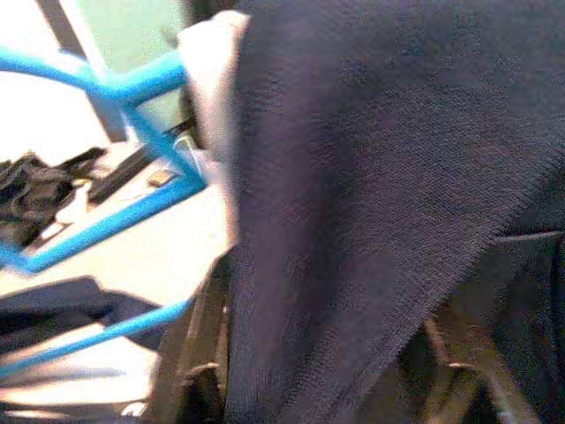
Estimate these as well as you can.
Is pixel (513, 100) nearer to the camera than pixel (91, 192), or the other way round? Reply in plain English. From the camera's viewpoint, the closer of pixel (91, 192) and pixel (513, 100) is pixel (513, 100).
Roughly how far is pixel (317, 61) from pixel (447, 259) in the actual scene? Reply in plain English. distance from pixel (317, 61) to pixel (447, 259) is roughly 4.1 cm
How far from the camera would you say pixel (226, 308) is? Reply in plain English. The z-distance from the camera to pixel (226, 308) is 7.6 cm.
From the camera, how far is pixel (231, 411)? Reply in plain English. Looking through the camera, pixel (231, 411) is about 6.6 cm away.
Guess how far pixel (317, 61) is from the lens. Reply in plain English. From the lens, pixel (317, 61) is about 6.1 cm away.
Is distance camera to pixel (265, 70) smaller than 3 cm? No.
how far pixel (265, 70) from pixel (226, 308)
Reply in plain English. The distance of pixel (265, 70) from pixel (226, 308) is about 4.9 cm.
From this vantage point, how far off is pixel (447, 259)? Reply in plain English. The camera sees pixel (447, 259) at a depth of 6.3 cm.
